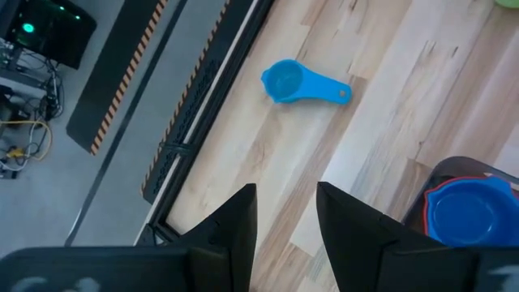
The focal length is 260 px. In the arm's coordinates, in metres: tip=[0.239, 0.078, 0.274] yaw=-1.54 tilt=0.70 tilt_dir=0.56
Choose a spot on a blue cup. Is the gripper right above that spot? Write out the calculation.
Blue cup: pixel (293, 83)
Spot straight below the gripper: (352, 207)
Gap right in the image ≈ -0.073 m
Gap up in the image ≈ 0.195 m
Image right, in the arm's axes = (cos(yaw), sin(yaw)) = (cos(-1.54), sin(-1.54)) = (0.031, -1.000)
Image up, in the arm's axes = (-sin(yaw), cos(yaw)) = (1.000, 0.031)
Move = gap right × image right + gap up × image up = -0.073 × (0.031, -1.000) + 0.195 × (1.000, 0.031) = (0.193, 0.079) m
Target = tip + move = (0.239, 0.078) + (0.193, 0.079) = (0.432, 0.157) m
Length of the move = √(0.193² + 0.079²) = 0.209 m
Lined up (within 0.02 m)? 0.209 ≥ 0.02, so no
